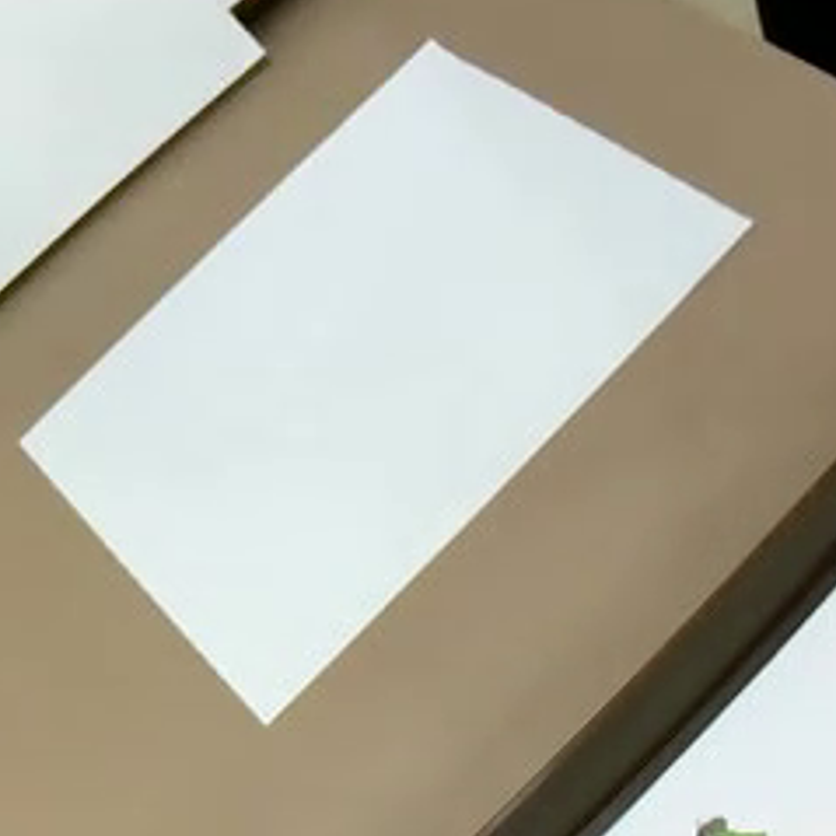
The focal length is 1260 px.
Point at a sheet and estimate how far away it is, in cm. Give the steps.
Position in the image: (393, 330)
Edges: (141, 584), (593, 131)
Span in pixels = √((593 − 141)² + (584 − 131)²) = 640 px
True span ≈ 29.5 cm
Depth = focal length × true span ÷ span in pixels = 1260 × 29.5 ÷ 640 = 58.1 cm
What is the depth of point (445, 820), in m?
0.455
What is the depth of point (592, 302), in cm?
53.0
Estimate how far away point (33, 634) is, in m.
0.560
